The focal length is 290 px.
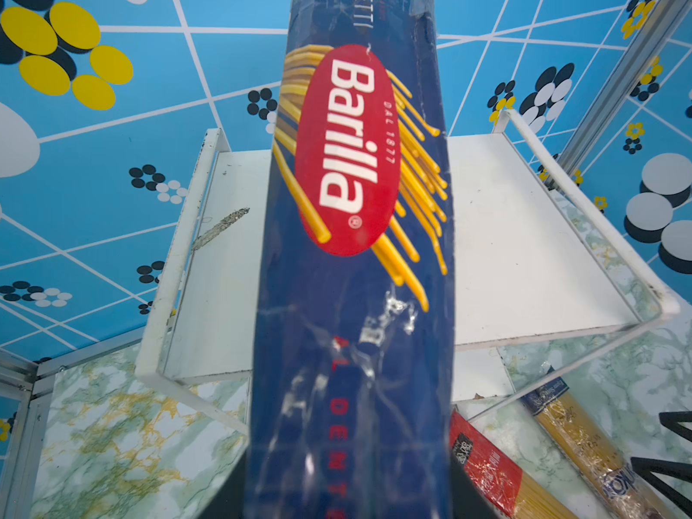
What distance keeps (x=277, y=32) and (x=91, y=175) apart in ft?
0.88

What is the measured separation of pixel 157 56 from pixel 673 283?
97.6 centimetres

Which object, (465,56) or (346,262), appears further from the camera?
(465,56)

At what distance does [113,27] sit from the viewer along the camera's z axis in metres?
0.26

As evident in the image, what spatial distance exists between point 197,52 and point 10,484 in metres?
0.62

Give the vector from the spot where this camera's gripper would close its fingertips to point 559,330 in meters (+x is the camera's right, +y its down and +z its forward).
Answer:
(0.133, -0.004, 0.085)

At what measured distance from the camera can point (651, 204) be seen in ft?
1.98

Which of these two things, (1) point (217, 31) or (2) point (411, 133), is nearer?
(2) point (411, 133)

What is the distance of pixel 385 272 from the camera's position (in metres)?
0.07

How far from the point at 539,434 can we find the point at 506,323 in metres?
0.38

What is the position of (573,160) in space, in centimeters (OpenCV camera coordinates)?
(54.8, -22.3, 68.8)

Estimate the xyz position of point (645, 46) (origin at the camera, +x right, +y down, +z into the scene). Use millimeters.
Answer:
(549, -366, 507)

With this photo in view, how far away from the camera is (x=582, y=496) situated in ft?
1.34

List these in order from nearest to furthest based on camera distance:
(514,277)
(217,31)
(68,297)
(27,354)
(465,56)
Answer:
(514,277) → (217,31) → (465,56) → (68,297) → (27,354)

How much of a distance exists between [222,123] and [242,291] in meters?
0.25

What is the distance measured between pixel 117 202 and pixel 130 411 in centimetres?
30.5

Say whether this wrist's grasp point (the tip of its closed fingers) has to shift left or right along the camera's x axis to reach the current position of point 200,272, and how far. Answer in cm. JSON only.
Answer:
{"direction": "left", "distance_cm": 10.1}

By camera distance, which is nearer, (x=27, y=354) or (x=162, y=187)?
(x=162, y=187)

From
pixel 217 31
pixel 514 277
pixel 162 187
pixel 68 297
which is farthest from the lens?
pixel 68 297

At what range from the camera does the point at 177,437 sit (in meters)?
0.45

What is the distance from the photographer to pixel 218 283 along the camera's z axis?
19.9cm

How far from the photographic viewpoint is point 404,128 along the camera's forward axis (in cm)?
8.9

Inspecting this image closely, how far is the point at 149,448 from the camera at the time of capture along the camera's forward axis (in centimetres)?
44.0

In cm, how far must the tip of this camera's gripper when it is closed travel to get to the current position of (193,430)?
46.4

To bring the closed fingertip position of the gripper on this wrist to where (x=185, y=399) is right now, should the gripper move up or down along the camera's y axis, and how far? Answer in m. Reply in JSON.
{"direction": "down", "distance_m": 0.035}

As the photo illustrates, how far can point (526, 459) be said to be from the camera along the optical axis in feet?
1.42

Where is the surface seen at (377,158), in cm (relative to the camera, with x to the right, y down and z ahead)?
(0.9, -2.7, 8.1)
